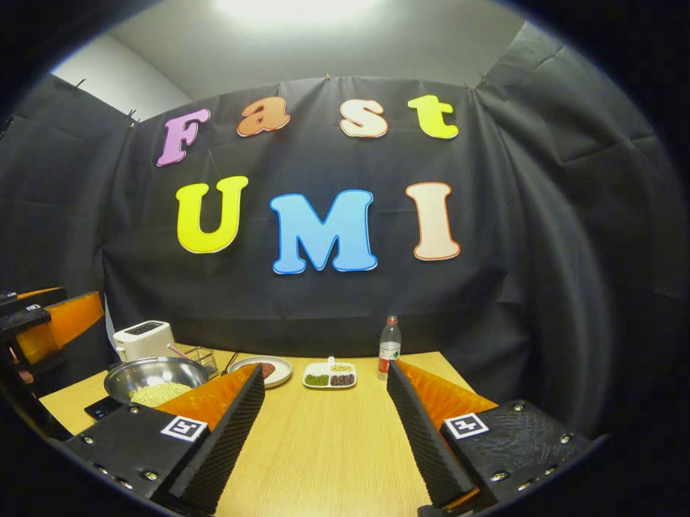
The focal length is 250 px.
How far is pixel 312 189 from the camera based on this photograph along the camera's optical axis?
84.5 centimetres

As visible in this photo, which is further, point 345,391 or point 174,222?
point 174,222

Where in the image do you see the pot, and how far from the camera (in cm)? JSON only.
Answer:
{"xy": [149, 376], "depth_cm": 41.9}

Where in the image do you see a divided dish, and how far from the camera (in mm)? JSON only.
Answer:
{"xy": [330, 376], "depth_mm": 666}

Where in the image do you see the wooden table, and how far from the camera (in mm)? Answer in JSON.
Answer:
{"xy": [322, 450], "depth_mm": 350}

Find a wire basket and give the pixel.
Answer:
(204,359)

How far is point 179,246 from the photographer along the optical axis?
838 mm

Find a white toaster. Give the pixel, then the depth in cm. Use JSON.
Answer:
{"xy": [144, 338], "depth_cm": 53.9}

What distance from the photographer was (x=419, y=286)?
0.823 meters

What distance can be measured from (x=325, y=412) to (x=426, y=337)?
1.589 feet

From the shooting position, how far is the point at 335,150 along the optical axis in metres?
0.847

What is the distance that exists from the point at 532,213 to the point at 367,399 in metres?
0.867

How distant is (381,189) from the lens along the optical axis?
837 millimetres

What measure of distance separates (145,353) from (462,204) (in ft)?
4.035

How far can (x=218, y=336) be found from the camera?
0.838 m

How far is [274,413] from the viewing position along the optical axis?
480mm

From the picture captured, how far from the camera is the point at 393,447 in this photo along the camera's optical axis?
0.350 metres

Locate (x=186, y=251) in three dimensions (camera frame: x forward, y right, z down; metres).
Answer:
(0.838, -0.629, -0.036)

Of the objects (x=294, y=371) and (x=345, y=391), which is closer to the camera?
(x=345, y=391)

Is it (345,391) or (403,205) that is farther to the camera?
(403,205)

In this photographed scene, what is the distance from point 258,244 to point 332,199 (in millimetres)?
317

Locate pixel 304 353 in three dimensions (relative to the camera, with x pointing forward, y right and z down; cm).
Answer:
(83.1, -14.3, 39.5)

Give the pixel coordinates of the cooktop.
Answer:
(102, 408)
